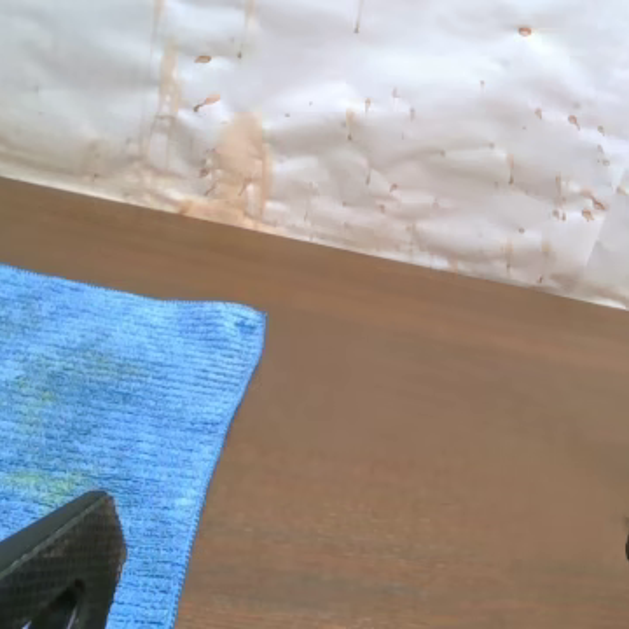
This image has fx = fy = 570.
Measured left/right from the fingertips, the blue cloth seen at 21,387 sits 21.5 centimeters to the left.
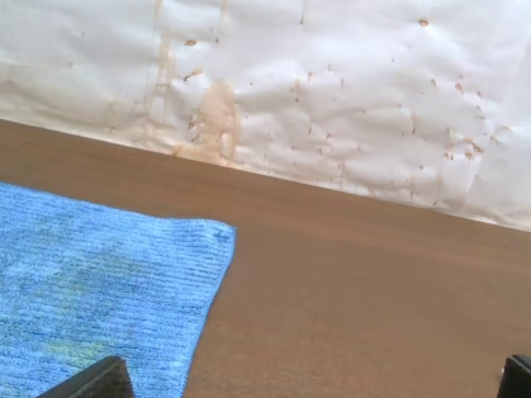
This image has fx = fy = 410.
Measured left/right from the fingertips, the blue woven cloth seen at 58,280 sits 21.5 centimeters to the left.
